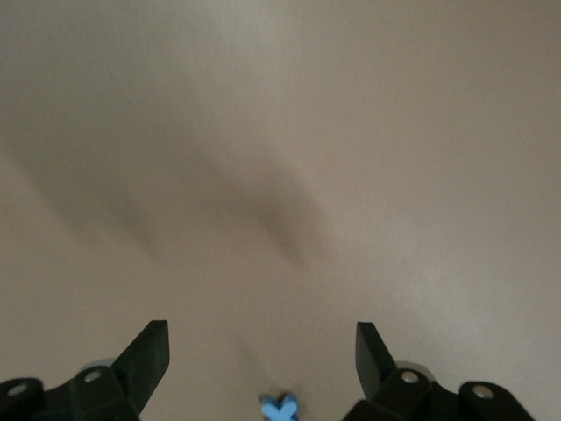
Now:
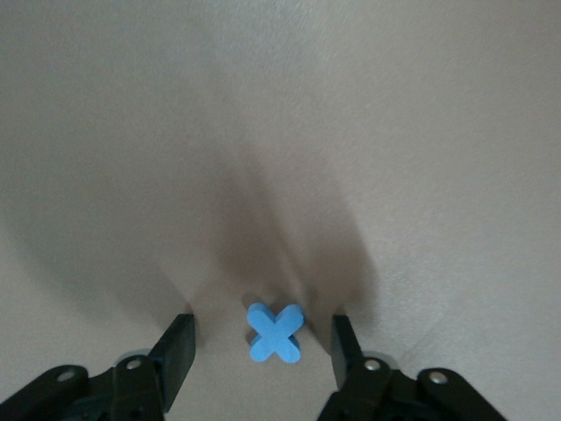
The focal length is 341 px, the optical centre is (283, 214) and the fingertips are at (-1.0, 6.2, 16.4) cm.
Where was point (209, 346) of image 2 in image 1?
out of view
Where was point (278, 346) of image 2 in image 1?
out of view
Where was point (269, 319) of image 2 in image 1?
[276, 408]
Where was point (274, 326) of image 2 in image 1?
[280, 413]
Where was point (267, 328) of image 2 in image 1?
[276, 415]
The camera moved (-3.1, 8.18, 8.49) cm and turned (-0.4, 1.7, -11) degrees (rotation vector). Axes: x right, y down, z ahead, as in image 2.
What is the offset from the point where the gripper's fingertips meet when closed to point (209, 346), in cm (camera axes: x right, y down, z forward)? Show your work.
Same point in image 1: out of view, so can't triangulate
Depth by eye: about 15.5 cm
Right of the camera = (x - centre x) * depth / focal length = (209 - 283) * 15.5 / 341 = -3.4 cm
Down from the camera = (y - centre y) * depth / focal length = (346 - 214) * 15.5 / 341 = 6.0 cm
From the fingertips = (right, down, depth) - fingertips = (-3.4, 6.0, 15.5) - (-1.0, 6.2, 16.4) = (-2.4, -0.2, -0.9) cm
If I closed now, would that point be between the fingertips? maybe
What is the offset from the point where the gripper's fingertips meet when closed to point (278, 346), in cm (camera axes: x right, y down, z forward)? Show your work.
Same point in image 1: out of view, so can't triangulate
Depth by eye: about 14.6 cm
Right of the camera = (x - centre x) * depth / focal length = (278 - 283) * 14.6 / 341 = -0.2 cm
Down from the camera = (y - centre y) * depth / focal length = (346 - 214) * 14.6 / 341 = 5.7 cm
From the fingertips = (right, down, depth) - fingertips = (-0.2, 5.7, 14.6) - (-1.0, 6.2, 16.4) = (0.8, -0.5, -1.8) cm
If I closed now, would that point be between the fingertips? yes
